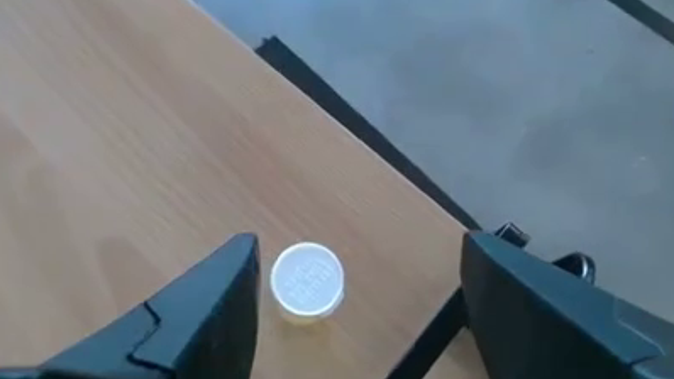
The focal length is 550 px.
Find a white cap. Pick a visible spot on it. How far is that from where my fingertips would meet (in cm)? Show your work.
Where the fingertips would meet: pixel (369, 255), depth ≈ 10.9 cm
White cap: pixel (309, 271), depth ≈ 19.6 cm
Forward = object depth - fingertip depth = 19.6 - 10.9 = 8.7 cm
Right of the fingertips ≈ -1.3 cm
Down from the fingertips ≈ 2.1 cm
Total distance = √(forward² + right² + down²) = √(8.7² + (-1.3)² + 2.1²) = 9.0 cm
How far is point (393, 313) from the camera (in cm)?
25.3
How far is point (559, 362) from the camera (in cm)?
7.3
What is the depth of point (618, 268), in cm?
131.3
